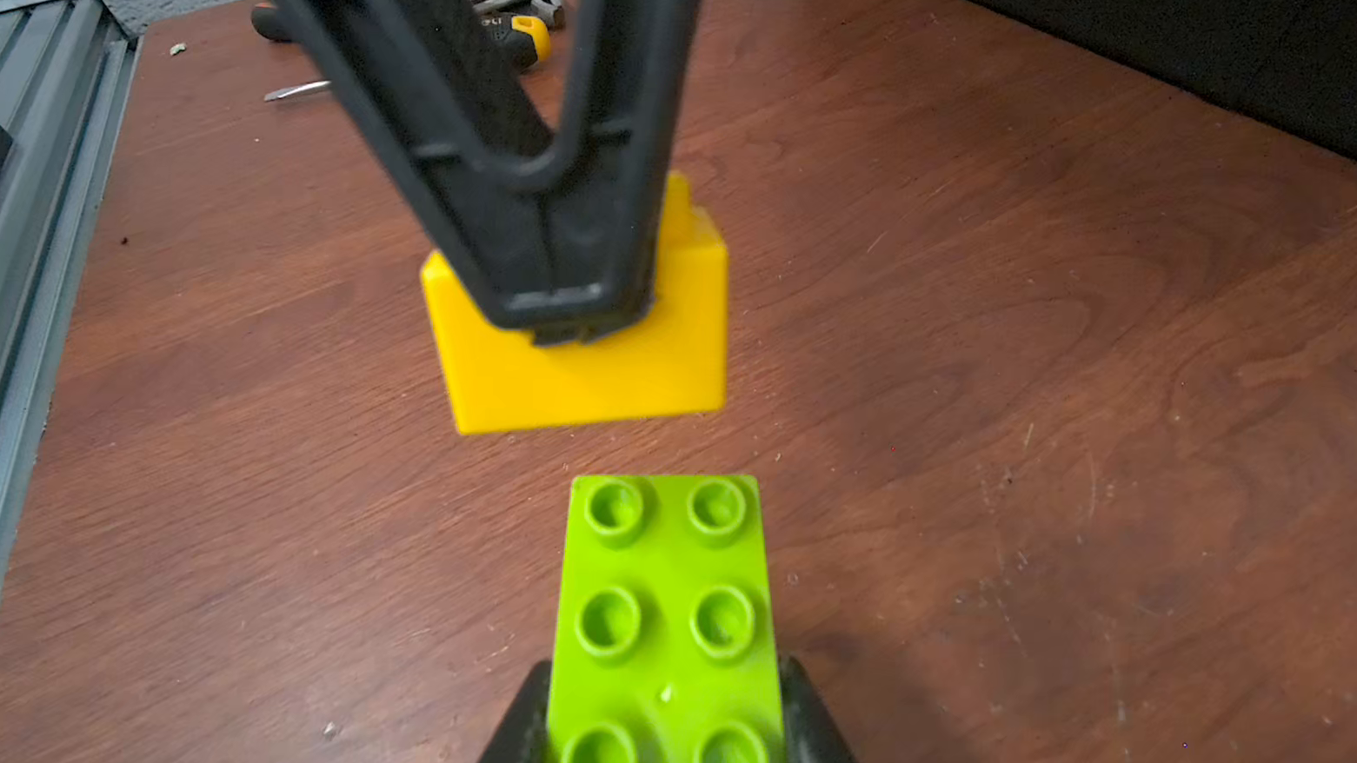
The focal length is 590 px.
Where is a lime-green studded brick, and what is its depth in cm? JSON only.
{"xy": [662, 761], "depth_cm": 7.4}
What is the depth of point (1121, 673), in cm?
12.9
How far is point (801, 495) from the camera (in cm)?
16.1
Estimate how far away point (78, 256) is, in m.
0.28
